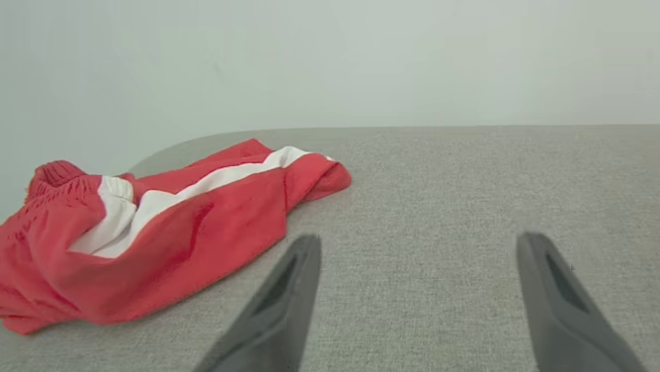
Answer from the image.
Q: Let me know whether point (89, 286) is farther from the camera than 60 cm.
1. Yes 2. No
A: 2
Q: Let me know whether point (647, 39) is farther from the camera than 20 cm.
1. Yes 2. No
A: 1
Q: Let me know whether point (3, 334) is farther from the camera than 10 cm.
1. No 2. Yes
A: 2
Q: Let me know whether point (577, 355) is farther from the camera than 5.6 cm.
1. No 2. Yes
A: 2
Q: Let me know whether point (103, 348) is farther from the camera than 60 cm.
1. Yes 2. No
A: 2
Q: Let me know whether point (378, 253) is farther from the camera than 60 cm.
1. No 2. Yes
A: 1
